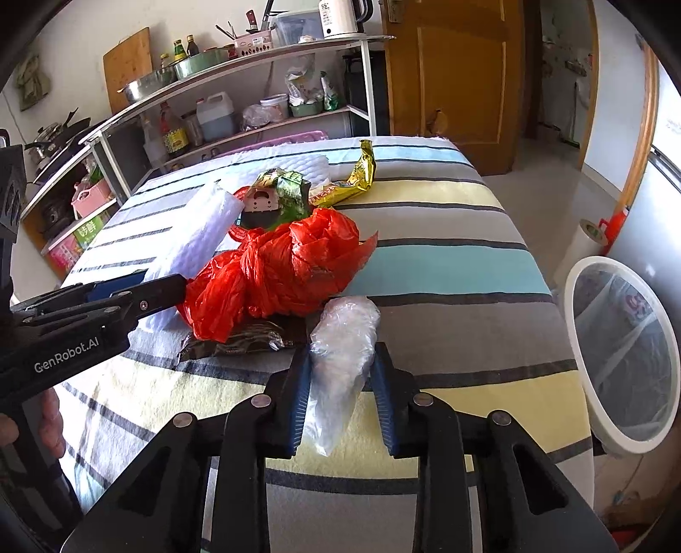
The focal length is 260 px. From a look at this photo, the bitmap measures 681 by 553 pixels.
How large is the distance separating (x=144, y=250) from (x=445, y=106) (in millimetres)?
1227

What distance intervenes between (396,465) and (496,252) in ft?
0.52

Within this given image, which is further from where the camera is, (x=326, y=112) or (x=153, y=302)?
(x=326, y=112)

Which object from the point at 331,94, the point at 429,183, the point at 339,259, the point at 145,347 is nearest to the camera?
the point at 339,259

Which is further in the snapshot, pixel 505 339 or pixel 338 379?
pixel 505 339

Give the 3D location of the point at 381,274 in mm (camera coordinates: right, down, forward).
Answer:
(27, -7, 168)

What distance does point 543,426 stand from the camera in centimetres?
8.8

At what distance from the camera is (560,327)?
0.401 feet

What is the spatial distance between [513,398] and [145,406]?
214 millimetres

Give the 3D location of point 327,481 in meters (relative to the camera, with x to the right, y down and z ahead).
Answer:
(-0.005, 0.087, 0.093)

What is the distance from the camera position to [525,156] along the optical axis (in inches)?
56.93

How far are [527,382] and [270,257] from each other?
0.15m

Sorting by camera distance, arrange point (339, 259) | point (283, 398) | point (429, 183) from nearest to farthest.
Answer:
point (283, 398), point (339, 259), point (429, 183)

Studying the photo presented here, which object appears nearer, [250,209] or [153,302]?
[153,302]

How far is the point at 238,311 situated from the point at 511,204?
134.9 cm

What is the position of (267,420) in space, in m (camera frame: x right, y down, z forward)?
(-0.021, 0.040, 0.070)

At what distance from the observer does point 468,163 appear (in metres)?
0.27

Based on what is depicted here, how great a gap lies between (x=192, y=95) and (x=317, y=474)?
136.8 cm

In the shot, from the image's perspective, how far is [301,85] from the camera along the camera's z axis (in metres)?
0.86

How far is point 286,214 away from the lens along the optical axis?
0.536 feet

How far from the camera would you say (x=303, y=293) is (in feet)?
0.41

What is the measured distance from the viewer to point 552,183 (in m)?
1.19

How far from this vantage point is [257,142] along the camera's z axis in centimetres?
104.9
